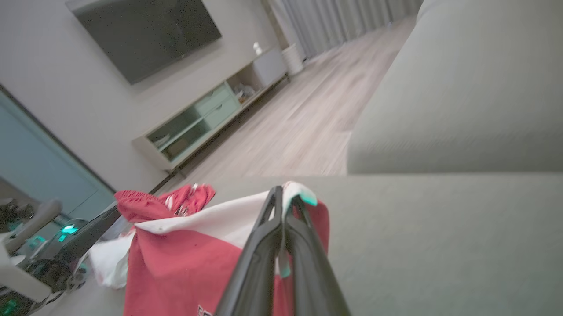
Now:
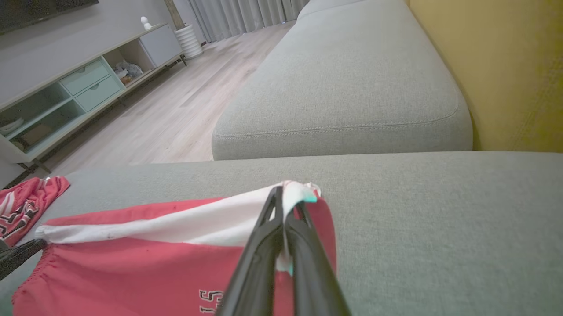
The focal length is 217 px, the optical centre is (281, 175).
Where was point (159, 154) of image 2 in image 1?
[271, 165]
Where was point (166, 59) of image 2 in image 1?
[273, 78]
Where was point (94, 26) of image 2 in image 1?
[219, 57]
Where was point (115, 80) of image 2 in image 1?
[234, 100]
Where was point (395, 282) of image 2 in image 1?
out of view
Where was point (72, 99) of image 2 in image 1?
[203, 118]
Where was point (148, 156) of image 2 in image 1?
[262, 166]
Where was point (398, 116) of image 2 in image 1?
out of view
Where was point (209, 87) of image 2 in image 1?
[314, 99]
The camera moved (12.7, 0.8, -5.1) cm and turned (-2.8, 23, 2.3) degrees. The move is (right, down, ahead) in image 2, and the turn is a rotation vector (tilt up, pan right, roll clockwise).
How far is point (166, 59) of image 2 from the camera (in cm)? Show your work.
Match in image 1: (273, 78)
Lens distortion: small
Without the rotation = (273, 78) rotated by (2.8, -23, -2.3) degrees = (173, 56)
Parallax in x = 173 - 166 = 7 px, too small to triangulate
Depth ≈ 242.3 cm
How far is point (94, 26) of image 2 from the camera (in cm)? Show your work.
Match in image 1: (219, 57)
Lens distortion: too large to triangulate
Depth ≈ 203.1 cm
